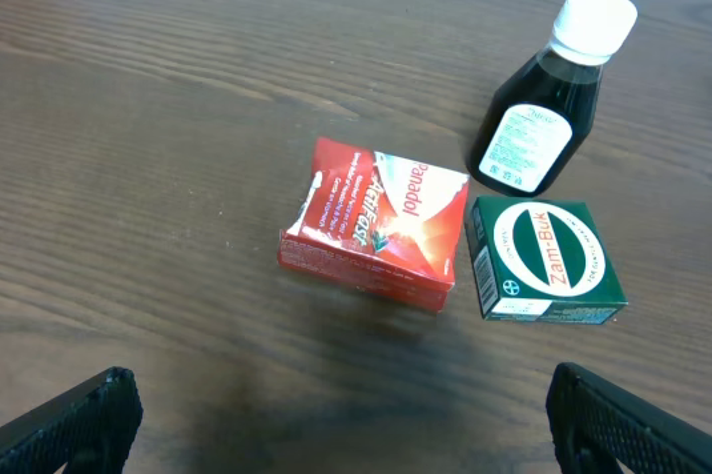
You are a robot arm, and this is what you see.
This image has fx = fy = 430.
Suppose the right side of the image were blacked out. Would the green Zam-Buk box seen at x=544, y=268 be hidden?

Yes.

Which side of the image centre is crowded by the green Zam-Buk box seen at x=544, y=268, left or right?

Right.

